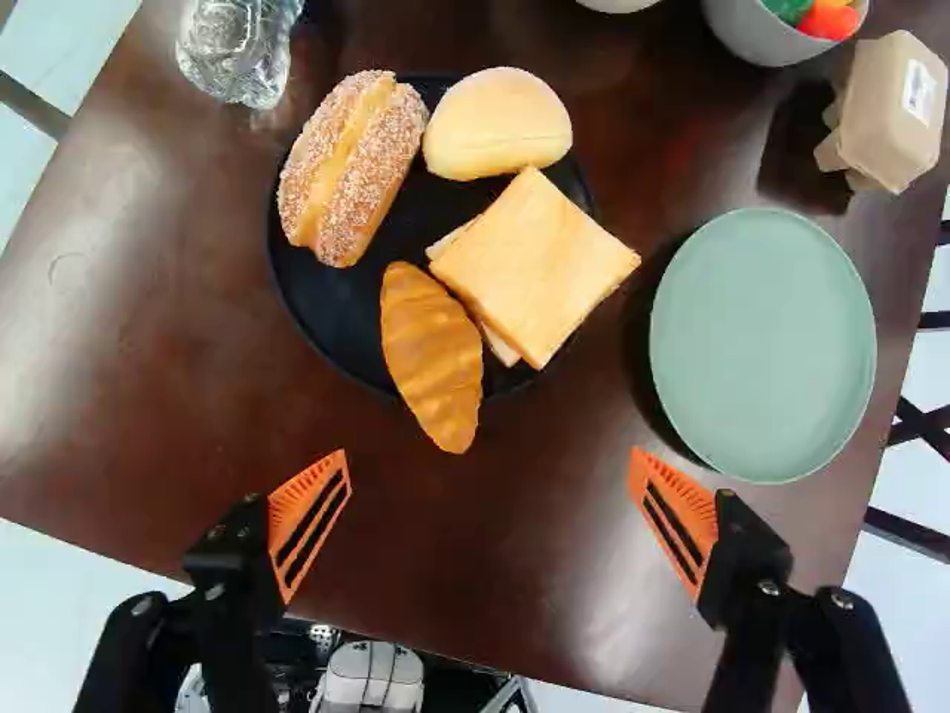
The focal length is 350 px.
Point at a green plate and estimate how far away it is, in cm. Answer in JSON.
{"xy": [763, 349], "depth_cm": 33.2}
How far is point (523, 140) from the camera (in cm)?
24.8
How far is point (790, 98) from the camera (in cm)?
35.2
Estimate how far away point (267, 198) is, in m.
0.261
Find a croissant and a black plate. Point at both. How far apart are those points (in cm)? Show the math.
Croissant: pixel (431, 357), depth ≈ 22.7 cm
Black plate: pixel (333, 306), depth ≈ 26.3 cm
Gap in the image plane ≈ 8.8 cm
Depth gap = 26.3 - 22.7 = 3.6 cm
Straight-line distance = sqrt(gap in the image plane^2 + depth gap^2) = sqrt(8.8^2 + 3.6^2) = 9.5 cm
